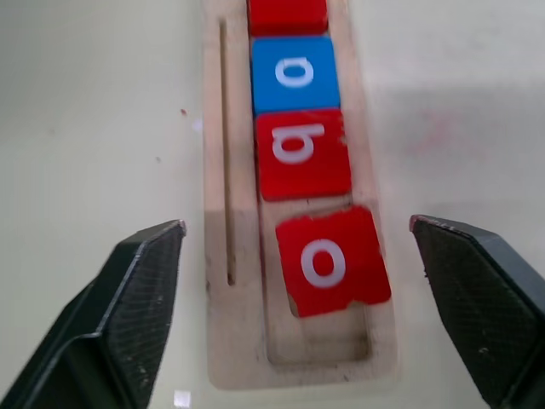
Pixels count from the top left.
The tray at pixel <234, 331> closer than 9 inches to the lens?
yep
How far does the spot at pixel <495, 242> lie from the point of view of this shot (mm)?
71 millimetres
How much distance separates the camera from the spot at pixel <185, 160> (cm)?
11.9 centimetres
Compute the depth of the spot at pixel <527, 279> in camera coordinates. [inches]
2.5 inches
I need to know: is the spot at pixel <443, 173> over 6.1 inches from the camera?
nope
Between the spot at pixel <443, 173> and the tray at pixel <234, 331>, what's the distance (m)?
0.086 metres
